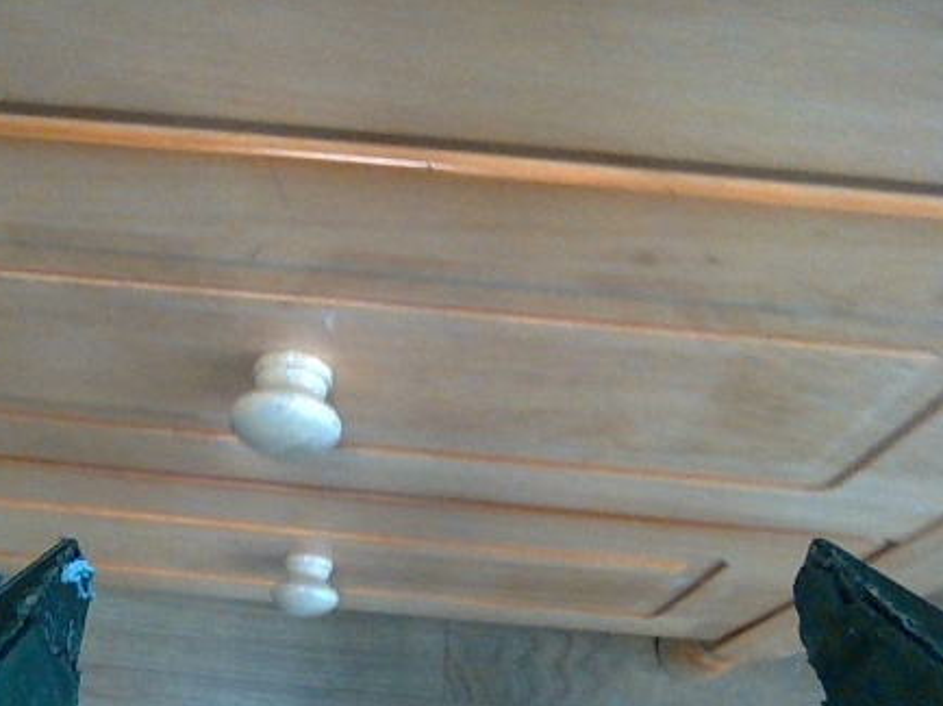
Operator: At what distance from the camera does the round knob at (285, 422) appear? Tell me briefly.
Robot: Roughly 0.187 m.
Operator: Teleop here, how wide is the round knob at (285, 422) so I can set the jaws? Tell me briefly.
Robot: Around 0.020 m across.
